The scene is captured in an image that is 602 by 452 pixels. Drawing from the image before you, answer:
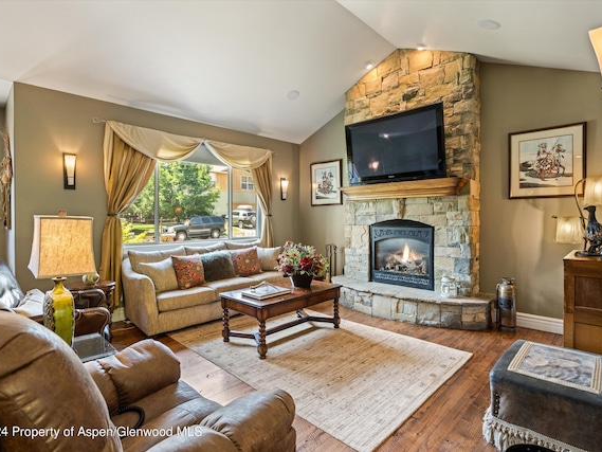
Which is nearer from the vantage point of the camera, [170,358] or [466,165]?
[170,358]

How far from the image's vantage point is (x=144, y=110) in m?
4.53

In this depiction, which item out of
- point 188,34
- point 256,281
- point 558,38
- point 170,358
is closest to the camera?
point 170,358

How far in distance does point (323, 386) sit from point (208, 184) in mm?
3835

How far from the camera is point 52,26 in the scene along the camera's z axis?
3077mm

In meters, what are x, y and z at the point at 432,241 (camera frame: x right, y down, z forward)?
(1.76, 0.21, 4.29)

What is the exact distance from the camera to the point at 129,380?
1477 millimetres

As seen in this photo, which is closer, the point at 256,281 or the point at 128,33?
the point at 128,33

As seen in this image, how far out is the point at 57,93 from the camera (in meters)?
3.85

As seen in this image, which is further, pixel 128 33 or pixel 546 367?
pixel 128 33

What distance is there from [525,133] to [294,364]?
3.71m

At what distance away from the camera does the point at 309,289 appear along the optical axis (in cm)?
361

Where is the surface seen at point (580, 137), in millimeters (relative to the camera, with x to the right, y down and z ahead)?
(3037, -966, 3440)

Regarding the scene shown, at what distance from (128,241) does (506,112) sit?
17.1 feet

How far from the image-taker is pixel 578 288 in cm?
239

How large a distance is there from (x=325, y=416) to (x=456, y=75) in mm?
4061

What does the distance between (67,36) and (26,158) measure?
4.67 ft

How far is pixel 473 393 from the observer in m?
2.41

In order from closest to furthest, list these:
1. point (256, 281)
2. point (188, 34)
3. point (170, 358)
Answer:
point (170, 358), point (188, 34), point (256, 281)

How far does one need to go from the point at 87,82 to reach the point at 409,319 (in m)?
4.77

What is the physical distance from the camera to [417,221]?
4.40m

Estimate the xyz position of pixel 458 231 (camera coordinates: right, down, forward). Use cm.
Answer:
(198, 7, 400)

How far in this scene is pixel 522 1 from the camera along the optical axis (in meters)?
2.55
